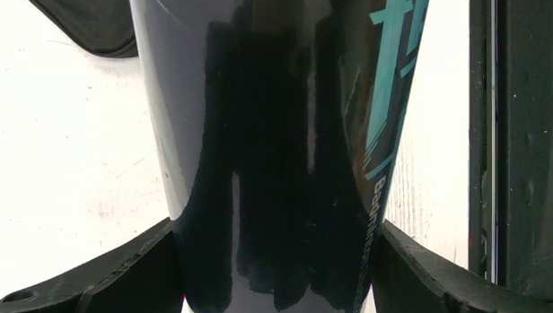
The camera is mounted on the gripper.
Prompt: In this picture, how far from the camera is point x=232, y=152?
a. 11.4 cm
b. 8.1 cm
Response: b. 8.1 cm

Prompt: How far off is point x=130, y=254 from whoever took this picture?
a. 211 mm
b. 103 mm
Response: b. 103 mm

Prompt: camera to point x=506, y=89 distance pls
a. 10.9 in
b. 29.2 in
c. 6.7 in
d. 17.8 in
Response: a. 10.9 in

